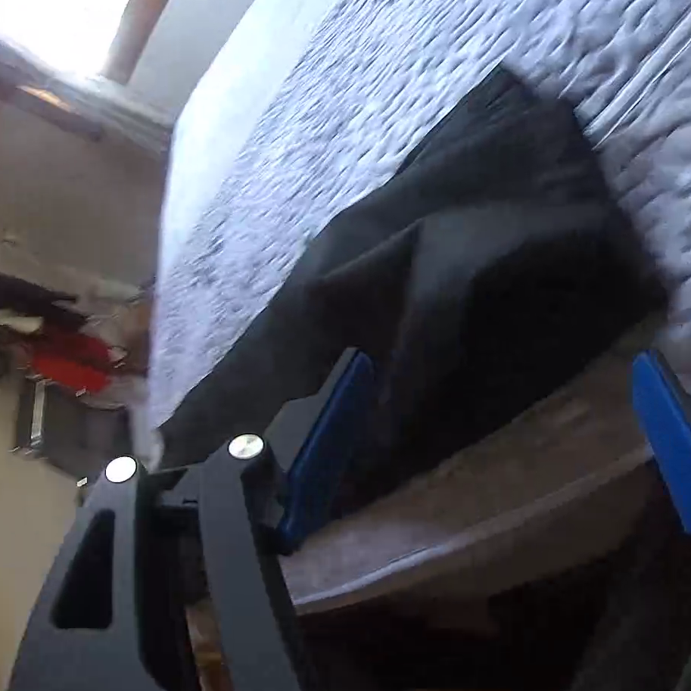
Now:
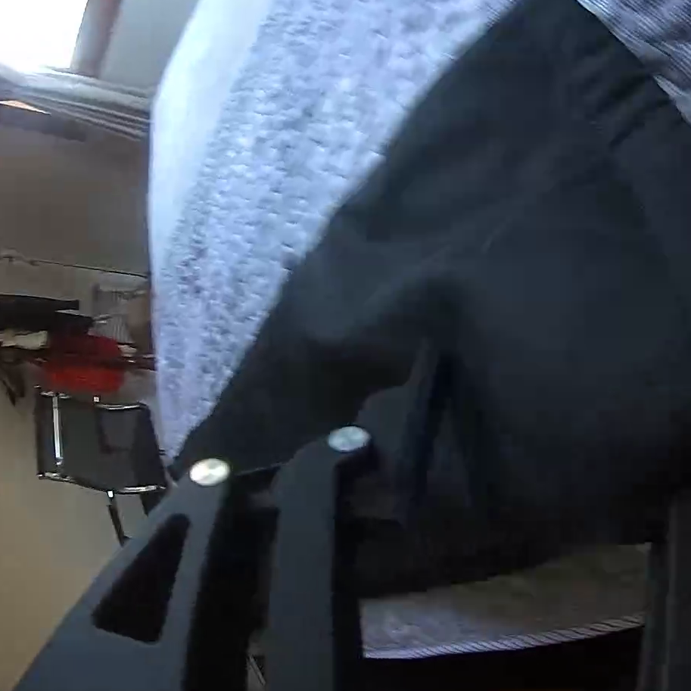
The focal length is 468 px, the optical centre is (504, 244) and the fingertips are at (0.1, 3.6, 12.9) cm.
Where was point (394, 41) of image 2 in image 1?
[414, 76]
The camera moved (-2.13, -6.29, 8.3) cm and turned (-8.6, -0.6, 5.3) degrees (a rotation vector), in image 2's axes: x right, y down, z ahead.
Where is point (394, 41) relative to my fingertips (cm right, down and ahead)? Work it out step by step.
In image 1: (414, 76)
Lens distortion: too large to triangulate
Depth ≈ 28.6 cm
Right of the camera ≈ -7.4 cm
Down from the camera ≈ -13.6 cm
Offset = (right, down, depth) - fingertips = (-7.4, -13.6, 28.6) - (0.1, 3.6, 12.9) = (-7.5, -17.2, 15.7) cm
Between the fingers? no
